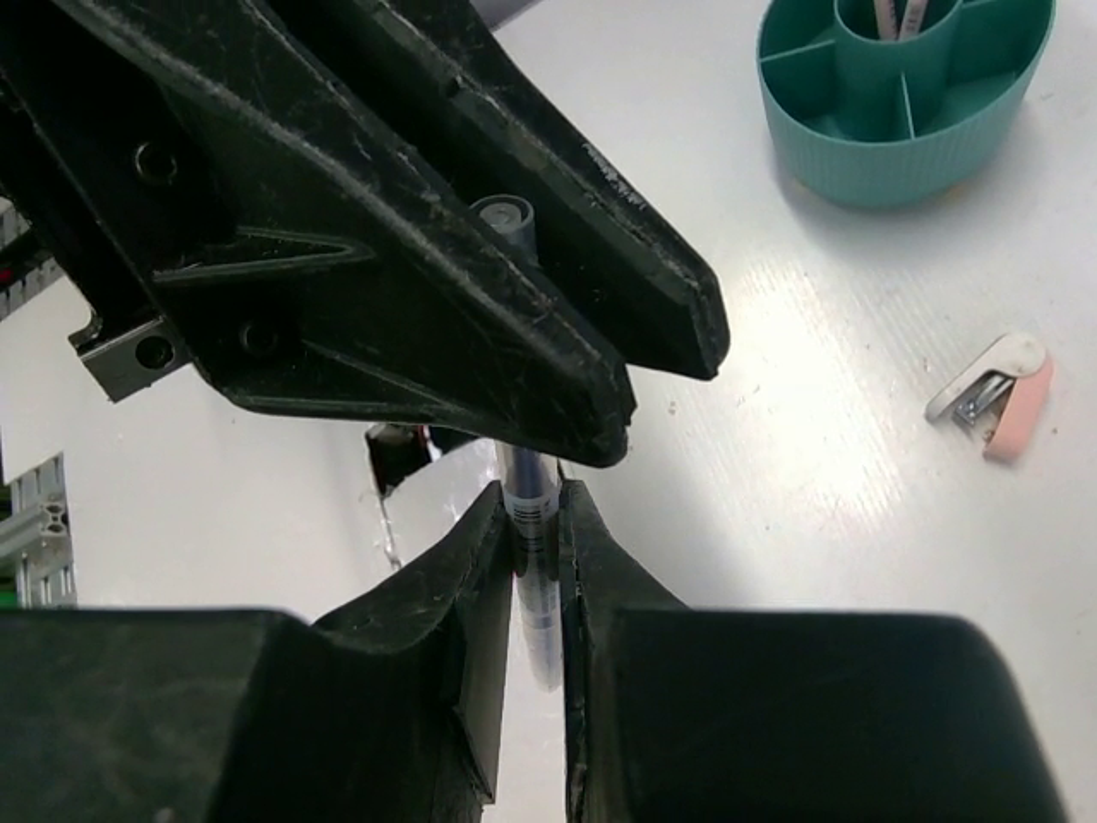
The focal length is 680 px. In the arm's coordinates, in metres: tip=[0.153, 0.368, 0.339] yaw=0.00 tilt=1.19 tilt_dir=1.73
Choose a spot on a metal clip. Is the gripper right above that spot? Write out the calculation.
Metal clip: pixel (1015, 369)
Going straight down, the gripper lands at: (537, 492)
Gap right in the picture ≈ 0.164 m
Gap up in the picture ≈ 0.105 m
Picture right, in the arm's axes = (cos(yaw), sin(yaw)) = (cos(0.00), sin(0.00)) = (1.000, 0.000)
Picture up, in the arm's axes = (-sin(yaw), cos(yaw)) = (0.000, 1.000)
Move = gap right × picture right + gap up × picture up = 0.164 × (1.000, 0.000) + 0.105 × (0.000, 1.000) = (0.164, 0.105) m
Goal = tip + move = (0.153, 0.368) + (0.164, 0.105) = (0.317, 0.473) m
Distance to move = √(0.164² + 0.105²) = 0.195 m
Lined up (within 0.02 m)? 0.195 ≥ 0.02, so no
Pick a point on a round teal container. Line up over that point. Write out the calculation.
Round teal container: pixel (881, 124)
Going straight down, the gripper lands at: (537, 492)
Gap right in the picture ≈ 0.112 m
Gap up in the picture ≈ 0.258 m
Picture right, in the arm's axes = (cos(yaw), sin(yaw)) = (cos(0.00), sin(0.00)) = (1.000, 0.000)
Picture up, in the arm's axes = (-sin(yaw), cos(yaw)) = (0.000, 1.000)
Move = gap right × picture right + gap up × picture up = 0.112 × (1.000, 0.000) + 0.258 × (0.000, 1.000) = (0.112, 0.258) m
Goal = tip + move = (0.153, 0.368) + (0.112, 0.258) = (0.265, 0.626) m
Distance to move = √(0.112² + 0.258²) = 0.281 m
Lined up to begin with (within 0.02 m)? 0.281 ≥ 0.02, so no
